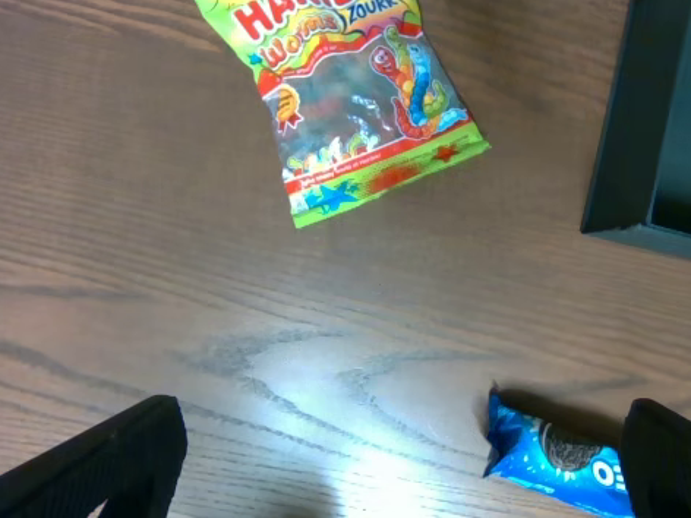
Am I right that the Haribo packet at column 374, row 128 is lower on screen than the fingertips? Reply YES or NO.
NO.
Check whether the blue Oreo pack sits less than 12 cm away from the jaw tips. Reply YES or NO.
NO
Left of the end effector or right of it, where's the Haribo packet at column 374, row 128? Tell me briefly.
Should be left.
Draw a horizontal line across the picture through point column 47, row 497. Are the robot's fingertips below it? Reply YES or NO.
NO.
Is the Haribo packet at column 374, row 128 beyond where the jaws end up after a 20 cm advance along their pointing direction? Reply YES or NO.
YES
